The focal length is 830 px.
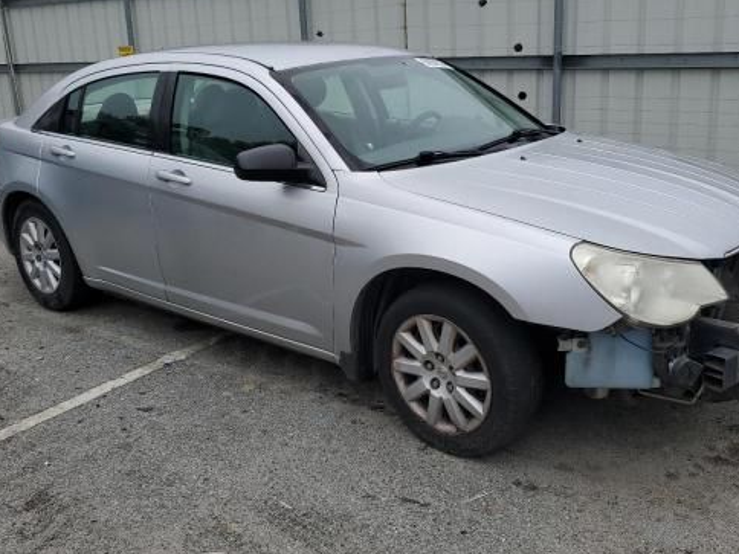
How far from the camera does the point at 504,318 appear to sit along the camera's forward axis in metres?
3.15

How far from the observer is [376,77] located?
4.24 metres

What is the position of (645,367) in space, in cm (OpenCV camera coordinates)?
(99, 32, 298)

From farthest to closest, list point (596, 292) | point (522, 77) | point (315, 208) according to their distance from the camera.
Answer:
point (522, 77) → point (315, 208) → point (596, 292)

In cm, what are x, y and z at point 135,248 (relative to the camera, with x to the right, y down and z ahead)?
(-128, -16, 457)

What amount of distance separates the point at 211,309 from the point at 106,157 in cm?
112

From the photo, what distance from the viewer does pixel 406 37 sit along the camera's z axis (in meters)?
9.20

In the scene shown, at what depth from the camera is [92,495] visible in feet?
10.9

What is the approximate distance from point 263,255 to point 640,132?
17.8ft

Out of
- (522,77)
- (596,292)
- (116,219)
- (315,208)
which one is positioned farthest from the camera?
(522,77)

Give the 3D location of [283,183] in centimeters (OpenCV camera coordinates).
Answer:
(-39, -42, 374)

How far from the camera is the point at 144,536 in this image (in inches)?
120

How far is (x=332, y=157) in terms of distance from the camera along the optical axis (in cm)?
363

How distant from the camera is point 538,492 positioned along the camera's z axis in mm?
3218

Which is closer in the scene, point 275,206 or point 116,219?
point 275,206

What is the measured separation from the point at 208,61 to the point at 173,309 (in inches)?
52.6

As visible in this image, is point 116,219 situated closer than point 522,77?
Yes

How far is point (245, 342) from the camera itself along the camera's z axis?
4795 mm

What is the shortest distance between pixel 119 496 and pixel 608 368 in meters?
1.94

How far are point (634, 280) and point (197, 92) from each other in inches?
96.4

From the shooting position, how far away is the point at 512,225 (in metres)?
3.09

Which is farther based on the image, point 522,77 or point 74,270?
point 522,77

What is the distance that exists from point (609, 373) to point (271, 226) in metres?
1.63
